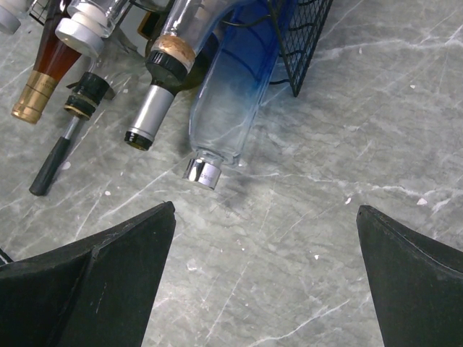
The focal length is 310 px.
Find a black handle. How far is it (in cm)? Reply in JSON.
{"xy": [39, 188], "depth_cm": 39.7}
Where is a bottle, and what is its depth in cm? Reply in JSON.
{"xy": [56, 56], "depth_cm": 39.9}
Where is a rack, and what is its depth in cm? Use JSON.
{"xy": [299, 40], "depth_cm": 39.2}
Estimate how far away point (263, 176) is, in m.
0.36
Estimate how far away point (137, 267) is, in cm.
11.1
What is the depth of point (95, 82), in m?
0.35
